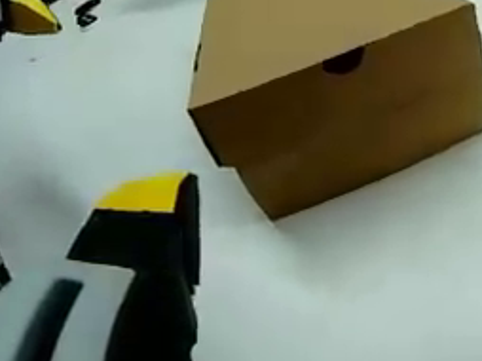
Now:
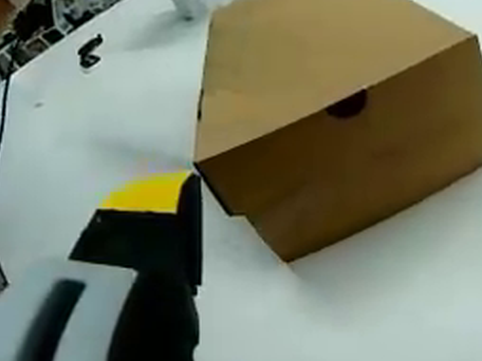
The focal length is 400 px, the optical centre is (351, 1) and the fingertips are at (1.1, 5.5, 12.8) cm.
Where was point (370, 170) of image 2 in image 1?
[361, 131]
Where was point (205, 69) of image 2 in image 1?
[203, 26]
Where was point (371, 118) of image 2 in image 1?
[365, 78]
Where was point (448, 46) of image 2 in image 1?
[446, 12]
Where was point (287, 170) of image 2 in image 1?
[279, 123]
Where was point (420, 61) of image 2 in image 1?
[417, 23]
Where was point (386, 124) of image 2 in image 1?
[379, 85]
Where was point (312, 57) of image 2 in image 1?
[309, 16]
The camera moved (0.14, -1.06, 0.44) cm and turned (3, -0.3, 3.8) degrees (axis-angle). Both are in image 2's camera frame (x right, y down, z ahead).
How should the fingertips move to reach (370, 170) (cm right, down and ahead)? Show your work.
Match in image 1: (361, 131)
Lens distortion: too large to triangulate
Depth: about 20.6 cm
Right of the camera: about 1.1 cm
Down from the camera: about 9.3 cm
Offset = (right, down, depth) - fingertips = (1.1, 9.3, 20.6) - (1.1, 5.5, 12.8) = (0.0, 3.8, 7.8) cm
If I closed now, would that point be between the fingertips? no
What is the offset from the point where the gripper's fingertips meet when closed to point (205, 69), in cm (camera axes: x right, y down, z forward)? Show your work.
Match in image 1: (203, 26)
Lens distortion: too large to triangulate
Depth: about 28.9 cm
Right of the camera: about -11.2 cm
Down from the camera: about 5.2 cm
Offset = (right, down, depth) - fingertips = (-11.2, 5.2, 28.9) - (1.1, 5.5, 12.8) = (-12.3, -0.3, 16.1) cm
If I closed now, would that point be between the fingertips? no
